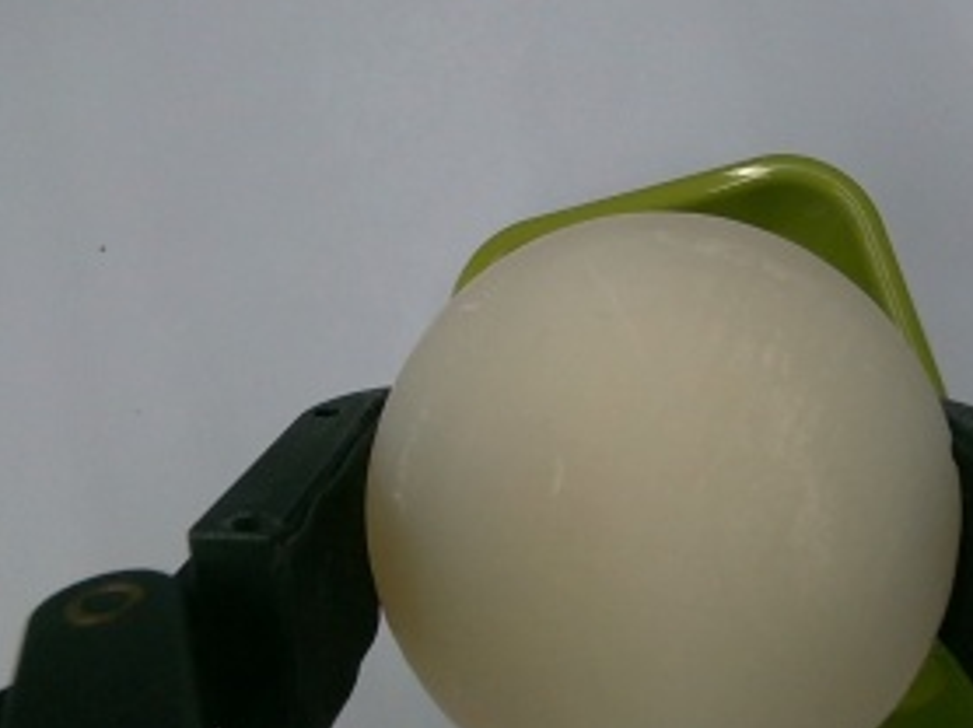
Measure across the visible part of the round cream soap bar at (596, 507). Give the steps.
Real size ≈ 6.0 cm
Edge pixels: (369, 507), (957, 507)
Size in the image = 957 − 369 = 588 px
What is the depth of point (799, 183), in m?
0.161
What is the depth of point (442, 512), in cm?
7.4
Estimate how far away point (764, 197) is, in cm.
16.5
